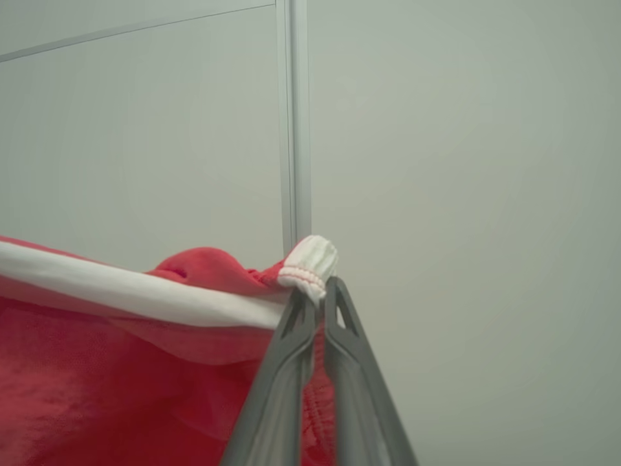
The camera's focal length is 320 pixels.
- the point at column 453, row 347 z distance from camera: 58.8cm.
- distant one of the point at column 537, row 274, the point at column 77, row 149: The point at column 77, row 149.
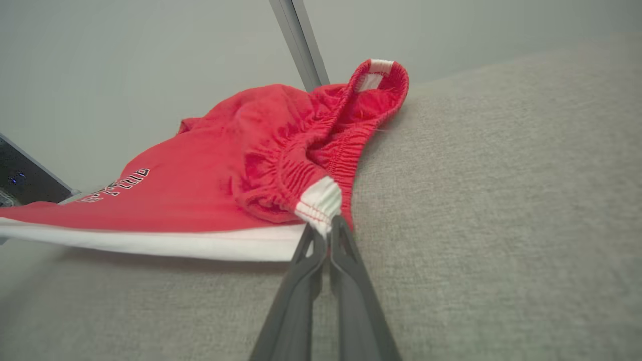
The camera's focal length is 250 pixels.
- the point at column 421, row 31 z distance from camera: 44.7cm.
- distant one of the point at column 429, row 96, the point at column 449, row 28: The point at column 449, row 28.
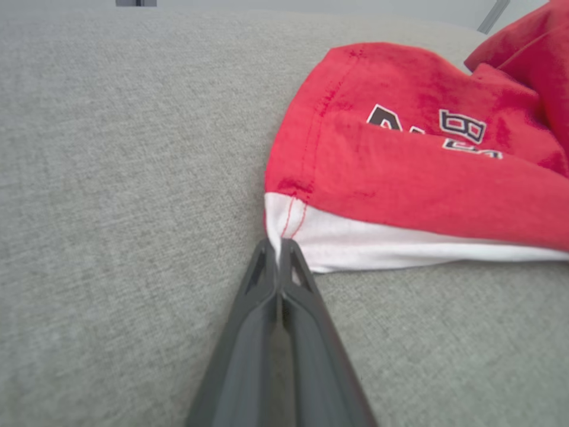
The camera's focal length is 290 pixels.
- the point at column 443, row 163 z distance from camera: 13.2cm.
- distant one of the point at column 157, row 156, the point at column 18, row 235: The point at column 157, row 156.
